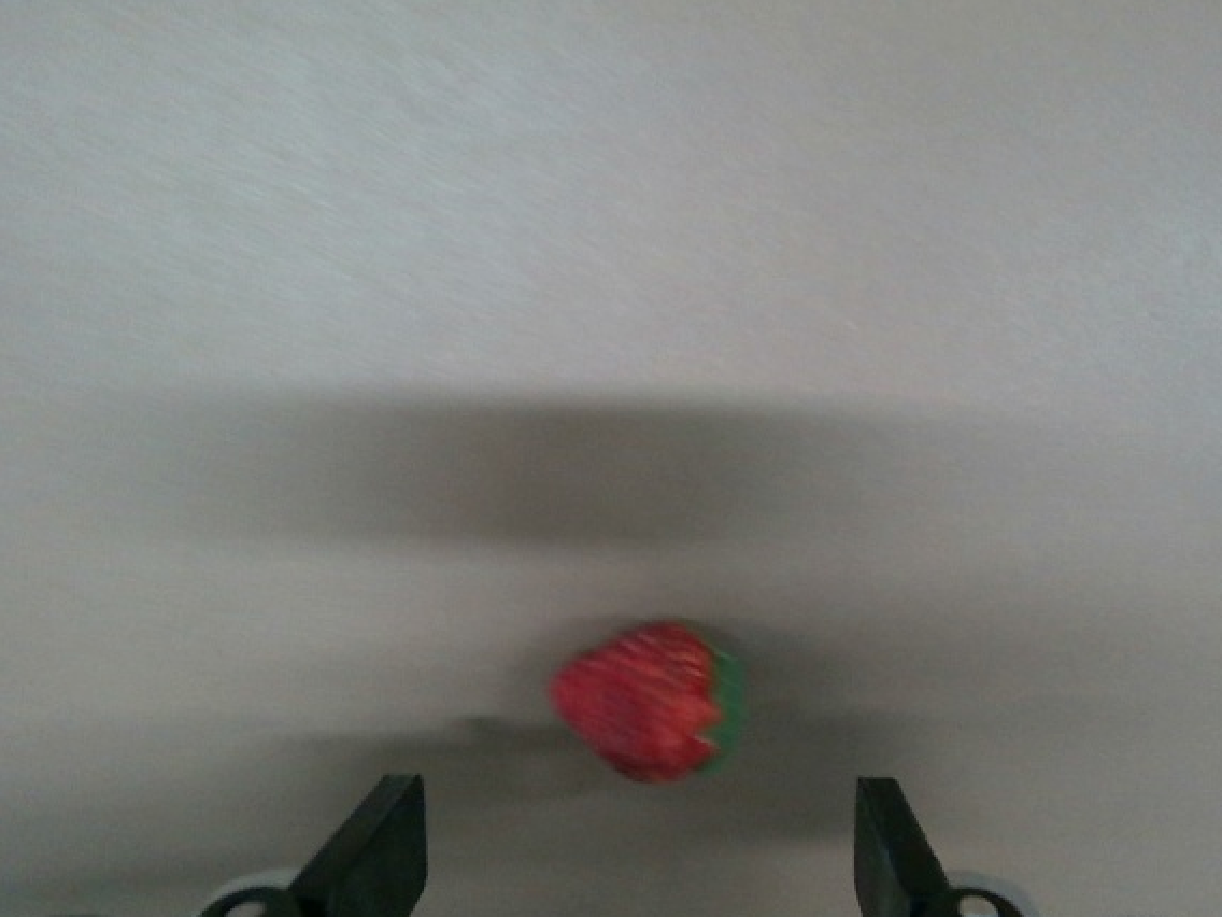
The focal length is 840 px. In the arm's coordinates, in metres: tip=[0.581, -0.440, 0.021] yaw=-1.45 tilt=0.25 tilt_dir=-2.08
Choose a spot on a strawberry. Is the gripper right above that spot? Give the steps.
Strawberry: pixel (650, 696)
Where the gripper would land: (634, 779)
Error right in the image ≈ 0.004 m
Error up in the image ≈ 0.018 m
Image right, in the arm's axes = (cos(yaw), sin(yaw)) = (cos(-1.45), sin(-1.45)) = (0.121, -0.993)
Image up, in the arm's axes = (-sin(yaw), cos(yaw)) = (0.993, 0.121)
Move = error right × image right + error up × image up = 0.004 × (0.121, -0.993) + 0.018 × (0.993, 0.121) = (0.018, -0.002) m
Goal = tip + move = (0.581, -0.440) + (0.018, -0.002) = (0.599, -0.442) m
Length of the move = √(0.018² + (-0.002)²) = 0.018 m
Lined up (within 0.02 m)? 0.018 < 0.02, so yes
